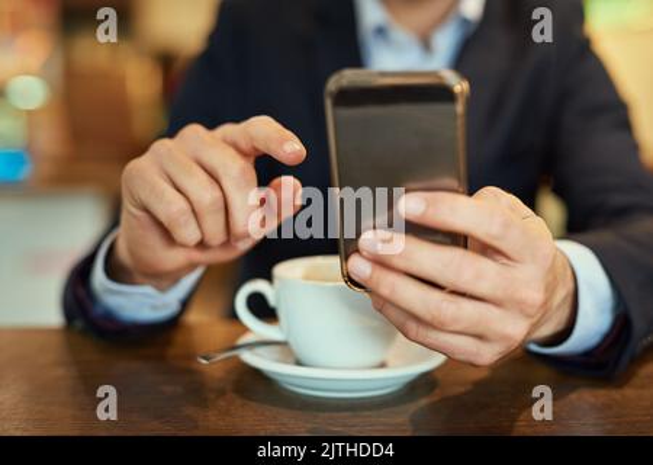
Prompt: distance from camera to the metal spoon (m)?
Response: 0.887 m

Prompt: Can you tell whether the white coffee cup is broader than 0.04 m? True or false?
Response: true

Prompt: Give me a length estimate for the white saucer. Use m.
Response: 0.140 m

Prompt: Longest visible extent of the white coffee cup (m)?
Response: 0.110 m

Prompt: The smartphone width (m)?
Response: 0.084 m

Prompt: Say how far the smartphone at (395,146) is from the metal spoon at (237,350). Use m.
Response: 0.264 m

